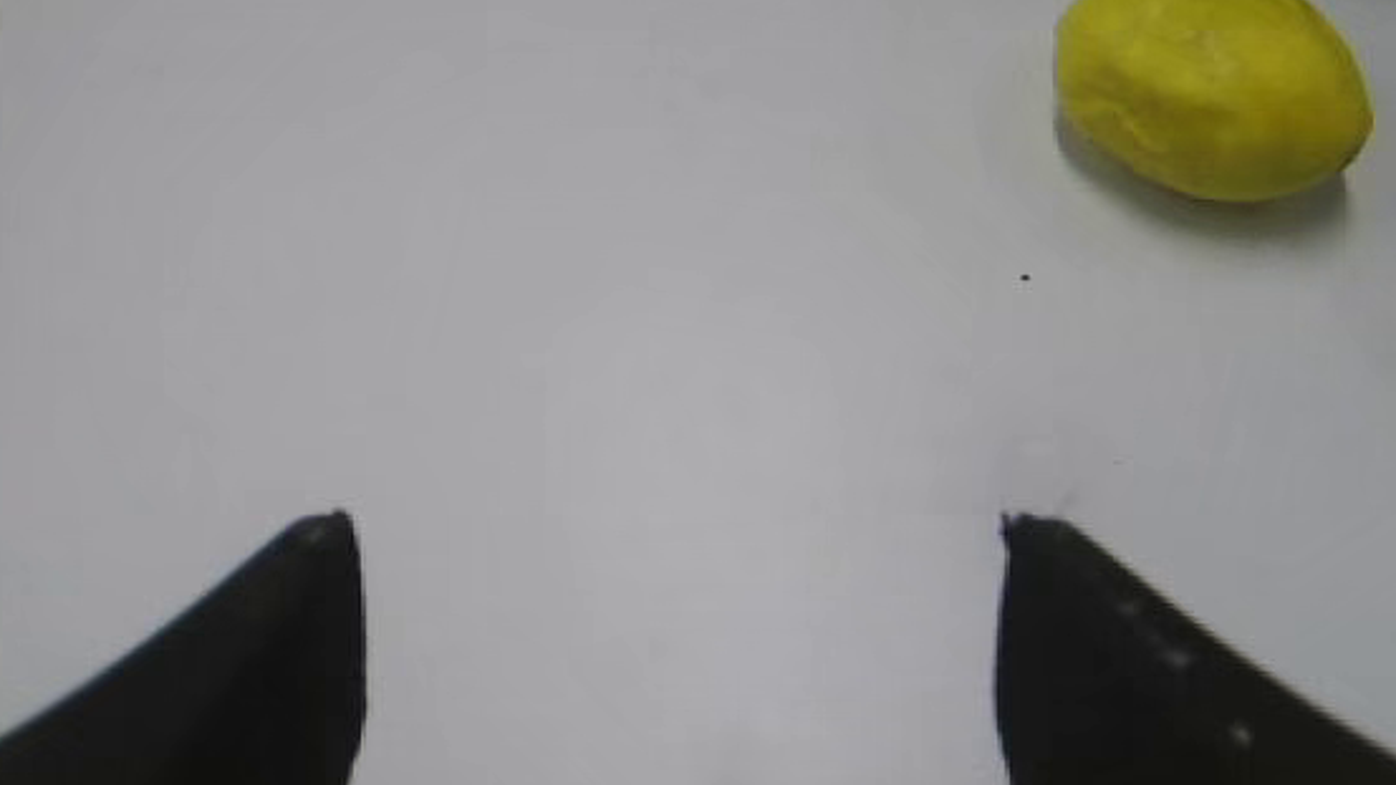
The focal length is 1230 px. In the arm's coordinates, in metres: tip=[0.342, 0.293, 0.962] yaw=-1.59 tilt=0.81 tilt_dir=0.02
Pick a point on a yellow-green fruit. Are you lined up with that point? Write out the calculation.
Yellow-green fruit: pixel (1210, 79)
Going straight down, the gripper lands at: (694, 781)
Offset right in the picture ≈ 0.138 m
Offset up in the picture ≈ 0.172 m
Picture right, in the arm's axes = (cos(yaw), sin(yaw)) = (cos(-1.59), sin(-1.59)) = (-0.019, -1.000)
Picture up, in the arm's axes = (-sin(yaw), cos(yaw)) = (1.000, -0.019)
Move = offset right · picture right + offset up · picture up = 0.138 · (-0.019, -1.000) + 0.172 · (1.000, -0.019) = (0.169, -0.141) m
Target = tip + move = (0.342, 0.293) + (0.169, -0.141) = (0.511, 0.152) m
Distance to move = √(0.169² + (-0.141)²) = 0.220 m
Lined up (within 0.02 m)? 0.220 ≥ 0.02, so no
